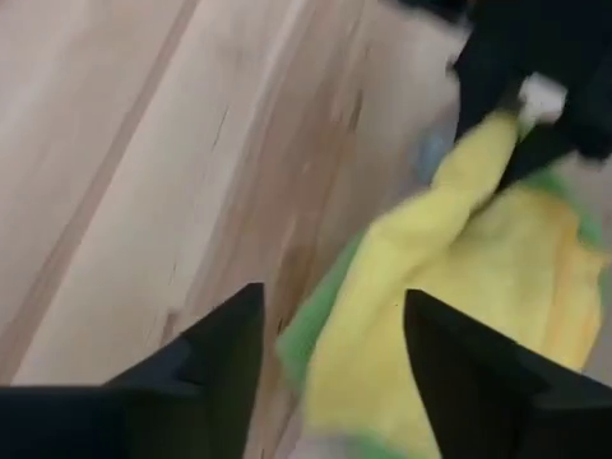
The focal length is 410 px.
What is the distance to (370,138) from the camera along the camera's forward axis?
24.5cm

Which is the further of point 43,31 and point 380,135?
point 380,135

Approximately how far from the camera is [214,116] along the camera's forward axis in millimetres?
209

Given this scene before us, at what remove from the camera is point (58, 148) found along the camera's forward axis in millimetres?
177

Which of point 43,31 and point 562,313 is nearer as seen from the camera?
point 43,31

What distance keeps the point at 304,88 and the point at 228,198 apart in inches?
3.17

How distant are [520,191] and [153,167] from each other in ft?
0.596

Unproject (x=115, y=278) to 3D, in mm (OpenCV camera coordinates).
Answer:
(-82, 21, 175)

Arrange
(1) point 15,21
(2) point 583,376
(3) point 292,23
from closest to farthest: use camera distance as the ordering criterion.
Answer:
(2) point 583,376 → (1) point 15,21 → (3) point 292,23

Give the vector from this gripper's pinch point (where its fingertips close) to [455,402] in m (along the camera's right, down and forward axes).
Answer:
(0.020, 0.014, -0.031)

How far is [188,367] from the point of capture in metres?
0.062

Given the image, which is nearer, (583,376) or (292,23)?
(583,376)

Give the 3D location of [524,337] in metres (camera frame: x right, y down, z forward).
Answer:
(0.106, 0.052, 0.201)

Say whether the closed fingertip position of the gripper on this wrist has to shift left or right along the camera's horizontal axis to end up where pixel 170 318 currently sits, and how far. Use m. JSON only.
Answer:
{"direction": "left", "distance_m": 0.068}

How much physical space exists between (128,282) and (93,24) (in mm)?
125

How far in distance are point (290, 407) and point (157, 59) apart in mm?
181

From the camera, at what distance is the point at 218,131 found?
208 millimetres

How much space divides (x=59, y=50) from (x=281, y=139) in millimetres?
111

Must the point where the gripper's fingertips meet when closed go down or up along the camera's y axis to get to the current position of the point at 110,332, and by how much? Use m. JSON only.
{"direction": "down", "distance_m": 0.024}

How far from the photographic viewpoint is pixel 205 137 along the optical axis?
205mm

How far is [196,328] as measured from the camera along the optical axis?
7.6 cm

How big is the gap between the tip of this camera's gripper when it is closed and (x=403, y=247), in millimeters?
68

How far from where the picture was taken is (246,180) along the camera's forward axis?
0.209 meters

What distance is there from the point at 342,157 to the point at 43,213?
0.149m

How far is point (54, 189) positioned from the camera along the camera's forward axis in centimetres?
17.3

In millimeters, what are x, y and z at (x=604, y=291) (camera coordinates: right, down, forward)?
(215, 45, 299)

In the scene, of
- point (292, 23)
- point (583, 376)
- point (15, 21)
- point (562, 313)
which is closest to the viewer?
point (583, 376)
